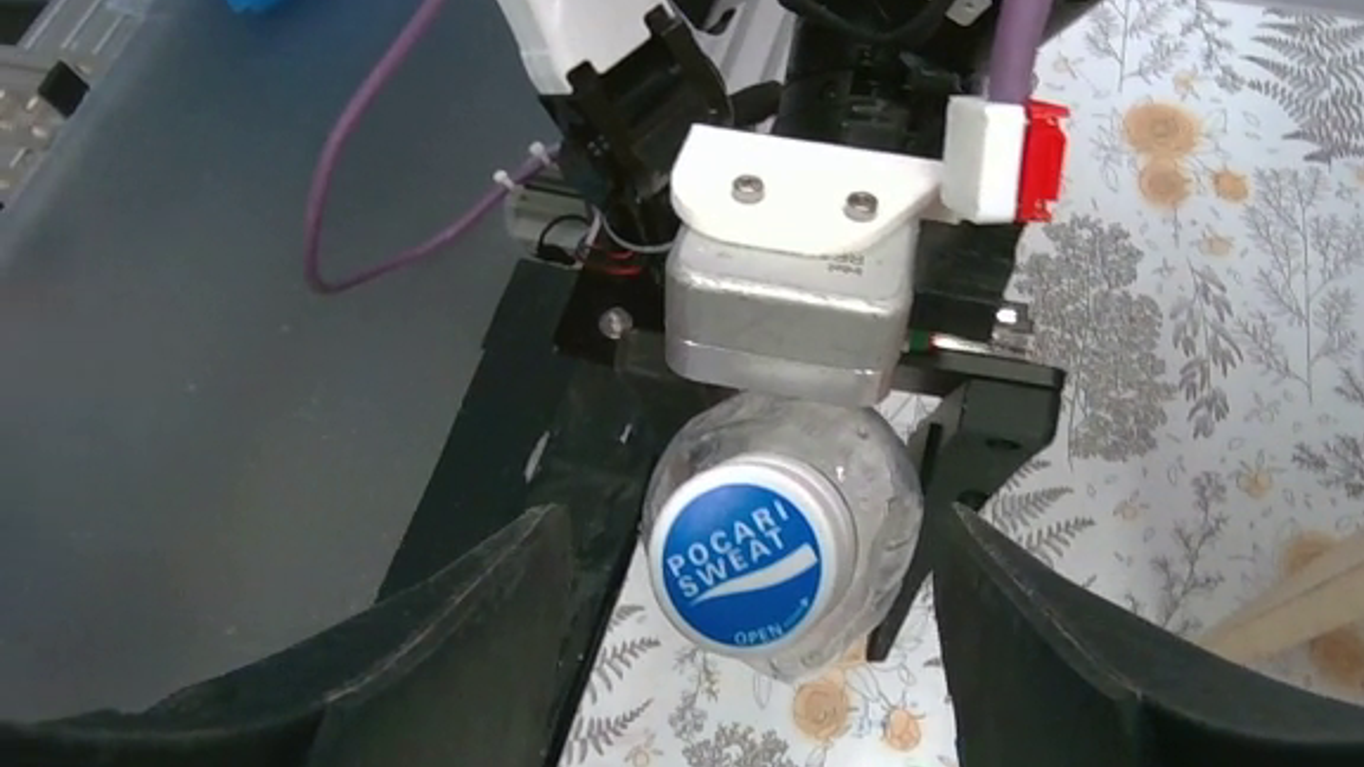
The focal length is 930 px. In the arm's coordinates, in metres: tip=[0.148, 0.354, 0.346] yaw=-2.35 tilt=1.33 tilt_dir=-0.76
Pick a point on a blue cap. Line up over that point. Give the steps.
Blue cap: at (749, 545)
Where the gripper would land: (750, 527)
Offset right in the picture: about 0.001 m
Offset up in the picture: about -0.006 m
Picture right, in the arm's axes = (cos(yaw), sin(yaw)) = (cos(-2.35), sin(-2.35)) = (-0.703, -0.711)
Picture up, in the arm's axes = (-sin(yaw), cos(yaw)) = (0.711, -0.703)
Move = offset right * picture right + offset up * picture up = 0.001 * (-0.703, -0.711) + (-0.006) * (0.711, -0.703) = (-0.005, 0.004) m
Goal = tip + move = (0.148, 0.354) + (-0.005, 0.004) = (0.143, 0.358) m
Distance to move = sqrt((-0.005)^2 + 0.004^2) = 0.006 m
Already lined up (within 0.02 m)? 0.006 < 0.02, so yes
